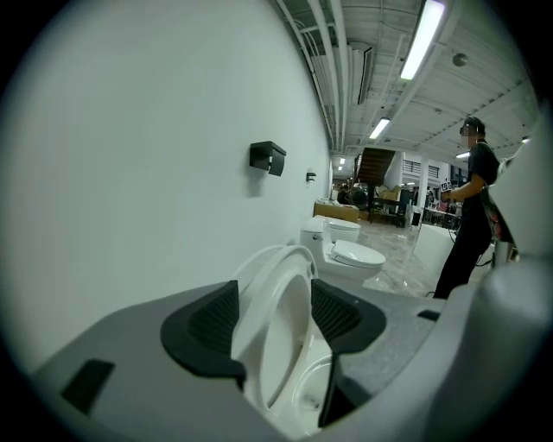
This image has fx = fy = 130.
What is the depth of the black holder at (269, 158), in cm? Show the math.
True span ≈ 11.9 cm
Edges: (263, 170), (270, 141)
Apparent span = √((270 − 263)² + (170 − 141)²) = 30 px
Distance = focal length × true span ÷ apparent span = 130 × 11.9 ÷ 30 = 51.6 cm
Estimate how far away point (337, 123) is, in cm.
222.5
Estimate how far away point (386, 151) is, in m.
3.285
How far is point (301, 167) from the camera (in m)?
1.208
